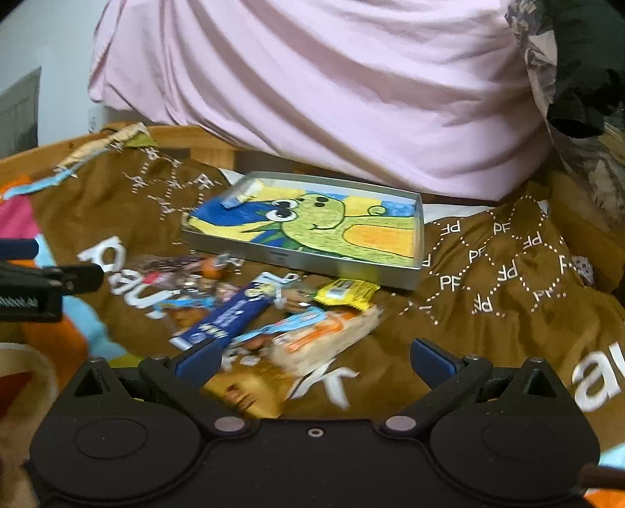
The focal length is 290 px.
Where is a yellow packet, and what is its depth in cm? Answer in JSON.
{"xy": [346, 293], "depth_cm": 29.5}
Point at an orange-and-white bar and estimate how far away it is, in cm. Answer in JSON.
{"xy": [332, 336], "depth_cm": 26.2}
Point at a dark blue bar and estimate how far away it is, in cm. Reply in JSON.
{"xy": [225, 319], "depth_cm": 28.5}
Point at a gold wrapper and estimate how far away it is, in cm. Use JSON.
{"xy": [242, 391], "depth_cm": 19.3}
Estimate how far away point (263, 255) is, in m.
0.39
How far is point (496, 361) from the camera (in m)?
0.24
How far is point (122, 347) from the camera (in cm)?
22.5
